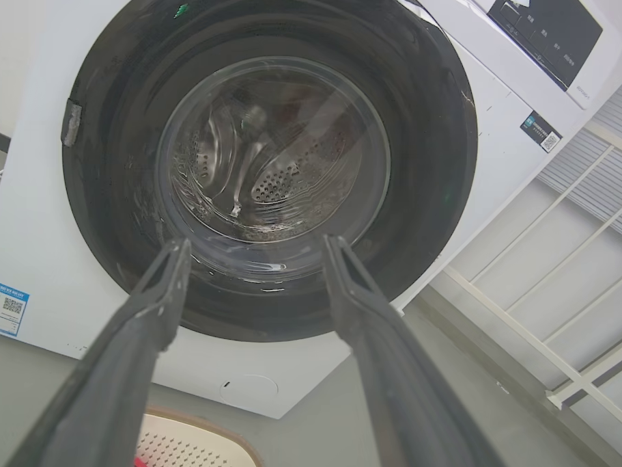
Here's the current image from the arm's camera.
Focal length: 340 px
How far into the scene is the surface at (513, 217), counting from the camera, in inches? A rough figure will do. 69 in
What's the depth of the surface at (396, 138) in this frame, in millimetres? 418 mm
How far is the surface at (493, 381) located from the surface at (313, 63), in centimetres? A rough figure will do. 176 cm
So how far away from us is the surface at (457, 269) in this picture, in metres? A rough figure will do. 1.89 m
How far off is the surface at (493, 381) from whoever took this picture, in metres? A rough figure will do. 1.65 m
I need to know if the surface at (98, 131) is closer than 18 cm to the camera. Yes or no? No
